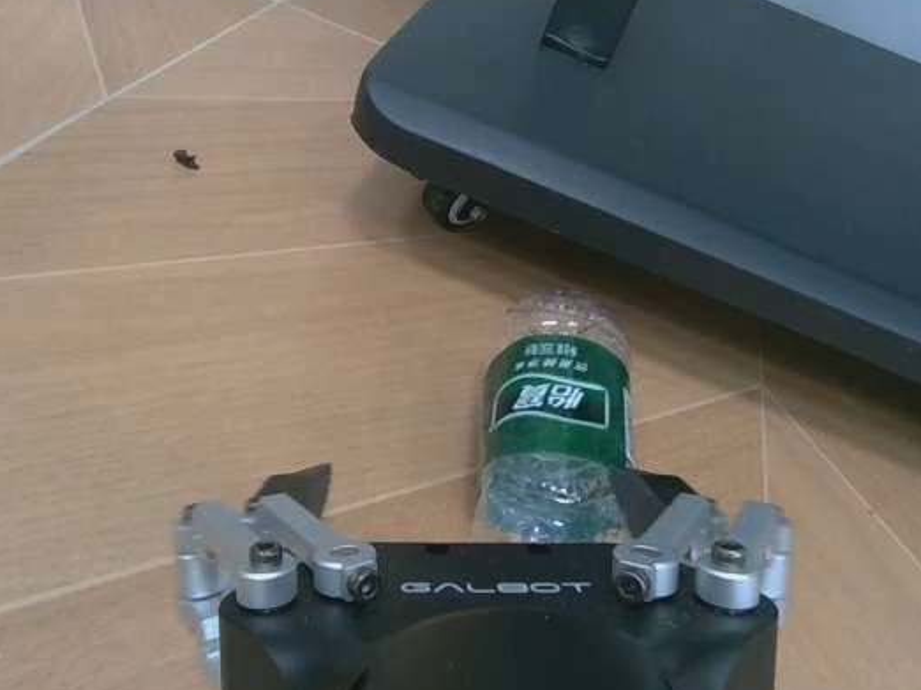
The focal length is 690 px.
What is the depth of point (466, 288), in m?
0.36
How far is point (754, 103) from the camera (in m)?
0.42
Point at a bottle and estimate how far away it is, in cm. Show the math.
Position in the image: (558, 435)
Edges: (483, 413), (629, 420)
Apparent span = sqrt((629 - 483)^2 + (420 - 413)^2) = 146 px
Physical span: about 5.3 cm
Depth = focal length * physical span / apparent span = 690 * 5.3 / 146 = 25.0 cm
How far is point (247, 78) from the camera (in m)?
0.44
